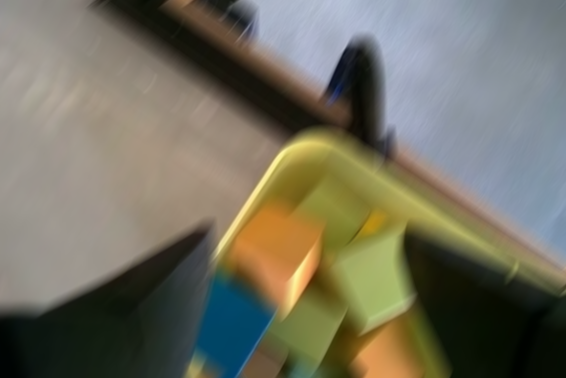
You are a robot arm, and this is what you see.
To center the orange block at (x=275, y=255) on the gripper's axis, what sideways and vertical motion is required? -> left: 0.9 cm / down: 1.5 cm
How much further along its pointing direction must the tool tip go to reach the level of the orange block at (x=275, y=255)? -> 2.1 cm
